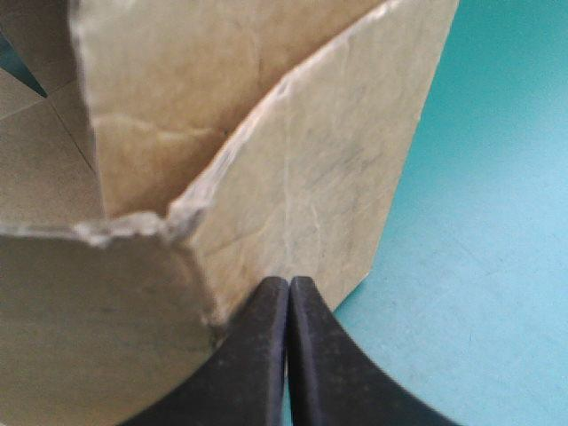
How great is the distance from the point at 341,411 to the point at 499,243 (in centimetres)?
24.7

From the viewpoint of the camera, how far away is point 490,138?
1.041 ft

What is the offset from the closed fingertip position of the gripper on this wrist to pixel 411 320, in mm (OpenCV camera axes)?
(71, 41, 128)

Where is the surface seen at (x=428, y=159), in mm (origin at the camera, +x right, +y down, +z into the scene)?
(102, -23, 308)

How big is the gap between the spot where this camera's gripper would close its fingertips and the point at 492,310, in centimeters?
18.0

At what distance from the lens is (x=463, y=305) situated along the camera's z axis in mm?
255

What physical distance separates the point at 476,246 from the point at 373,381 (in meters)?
0.228

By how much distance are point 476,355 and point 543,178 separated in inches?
5.30

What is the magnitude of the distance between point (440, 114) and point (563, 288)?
0.142m

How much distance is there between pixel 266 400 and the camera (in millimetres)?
65

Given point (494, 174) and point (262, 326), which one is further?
point (494, 174)

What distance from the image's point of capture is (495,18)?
38.4 cm

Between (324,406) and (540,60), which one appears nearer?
(324,406)

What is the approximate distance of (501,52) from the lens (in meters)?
0.362

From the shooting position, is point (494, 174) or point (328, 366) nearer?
point (328, 366)

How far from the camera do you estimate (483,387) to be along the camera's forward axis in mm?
231

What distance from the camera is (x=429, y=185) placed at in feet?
0.976

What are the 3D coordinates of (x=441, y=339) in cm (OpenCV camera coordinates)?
(8.8, 8.2, 24.5)

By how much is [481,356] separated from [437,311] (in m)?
0.031

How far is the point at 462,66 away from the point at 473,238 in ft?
0.503

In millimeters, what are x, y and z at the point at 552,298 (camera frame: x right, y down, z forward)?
(156, 62, 256)

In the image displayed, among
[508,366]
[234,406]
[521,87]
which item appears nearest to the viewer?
[234,406]

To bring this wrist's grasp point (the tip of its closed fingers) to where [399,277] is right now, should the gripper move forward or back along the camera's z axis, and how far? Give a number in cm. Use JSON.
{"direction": "forward", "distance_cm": 14.1}

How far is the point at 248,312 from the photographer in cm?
9.6

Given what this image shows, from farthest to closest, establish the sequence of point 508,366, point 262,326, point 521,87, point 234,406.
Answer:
1. point 521,87
2. point 508,366
3. point 262,326
4. point 234,406

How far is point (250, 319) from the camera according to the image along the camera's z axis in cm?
9.3

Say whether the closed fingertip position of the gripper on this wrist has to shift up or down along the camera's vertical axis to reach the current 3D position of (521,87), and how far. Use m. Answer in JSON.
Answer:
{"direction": "up", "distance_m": 0.113}
